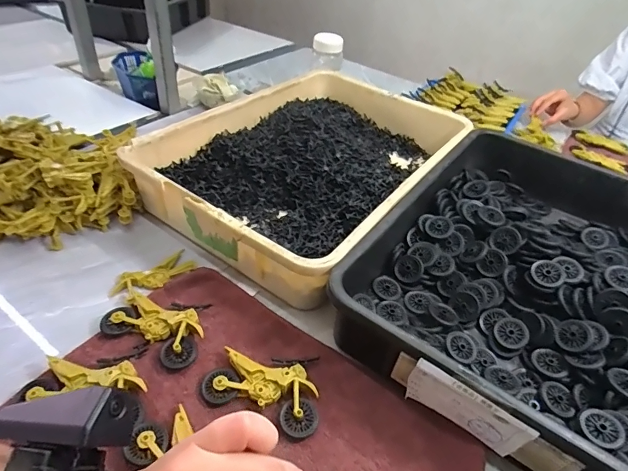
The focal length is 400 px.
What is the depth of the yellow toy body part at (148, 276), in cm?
51.1
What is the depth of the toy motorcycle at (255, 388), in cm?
41.1
